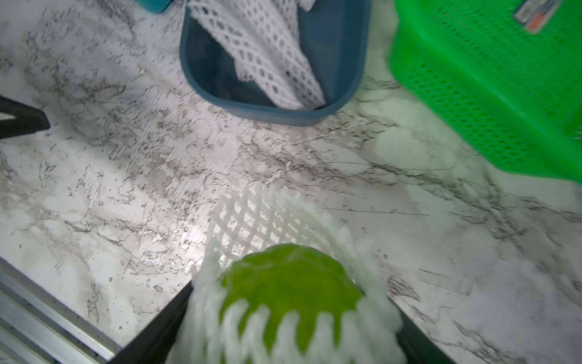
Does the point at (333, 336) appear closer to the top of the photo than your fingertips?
no
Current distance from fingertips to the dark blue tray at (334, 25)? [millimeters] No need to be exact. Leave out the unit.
272
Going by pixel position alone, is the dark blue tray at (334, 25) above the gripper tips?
yes
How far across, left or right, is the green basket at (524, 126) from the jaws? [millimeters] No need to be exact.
right: 171
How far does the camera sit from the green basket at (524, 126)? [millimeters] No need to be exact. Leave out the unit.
146
